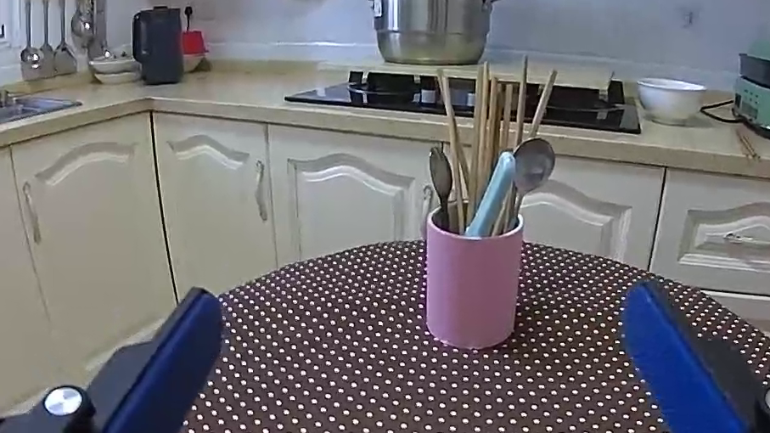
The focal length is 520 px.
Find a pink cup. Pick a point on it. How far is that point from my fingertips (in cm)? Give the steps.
Where the fingertips would meet: at (419, 284), depth ≈ 13.1 cm
Pink cup: at (469, 274), depth ≈ 41.4 cm
Ahead = object depth - fingertip depth = 41.4 - 13.1 = 28.3 cm
Right of the fingertips ≈ 4.0 cm
Down from the fingertips ≈ 6.8 cm
Straight-line distance = √(ahead² + right² + down²) = √(28.3² + 4.0² + 6.8²) = 29.4 cm
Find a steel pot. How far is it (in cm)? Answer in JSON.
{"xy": [432, 6], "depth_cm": 114.8}
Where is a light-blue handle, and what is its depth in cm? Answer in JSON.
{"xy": [503, 174], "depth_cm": 37.5}
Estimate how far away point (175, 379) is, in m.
0.084
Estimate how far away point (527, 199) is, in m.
0.936
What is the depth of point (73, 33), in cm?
148.8
